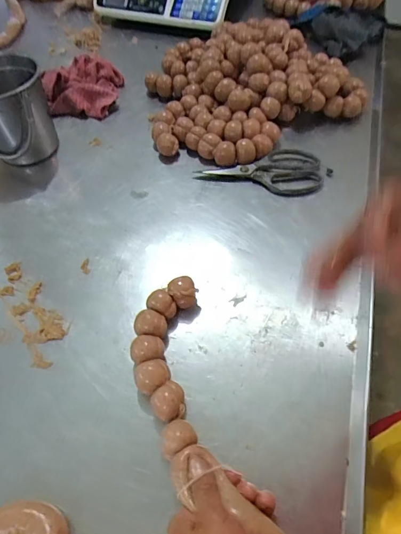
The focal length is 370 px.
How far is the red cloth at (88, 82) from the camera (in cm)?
74.5
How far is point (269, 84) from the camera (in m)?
0.651
